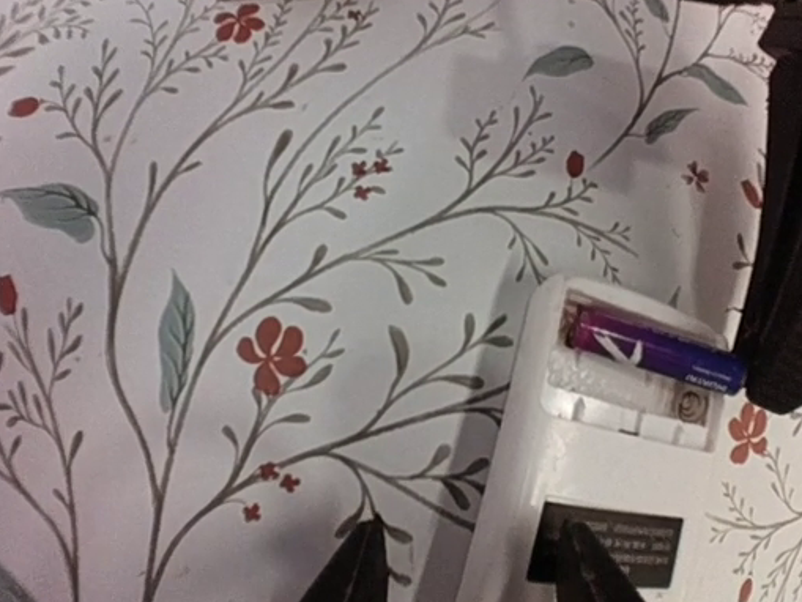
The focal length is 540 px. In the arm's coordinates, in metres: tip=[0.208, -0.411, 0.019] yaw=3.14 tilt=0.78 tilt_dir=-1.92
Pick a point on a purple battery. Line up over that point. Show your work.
Purple battery: pixel (599, 333)
Spot straight below the gripper: (464, 537)
Gap right in the picture ≈ 0.029 m
Gap up in the picture ≈ 0.043 m
Picture right, in the arm's axes = (cos(yaw), sin(yaw)) = (cos(3.14), sin(3.14)) = (-1.000, 0.002)
Picture up, in the arm's axes = (-sin(yaw), cos(yaw)) = (-0.002, -1.000)
Move = gap right × picture right + gap up × picture up = 0.029 × (-1.000, 0.002) + 0.043 × (-0.002, -1.000) = (-0.029, -0.043) m
Goal = tip + move = (0.208, -0.411) + (-0.029, -0.043) = (0.179, -0.454) m
Distance to move = √((-0.029)² + (-0.043)²) = 0.052 m
Already lined up (within 0.02 m)? 0.052 ≥ 0.02, so no
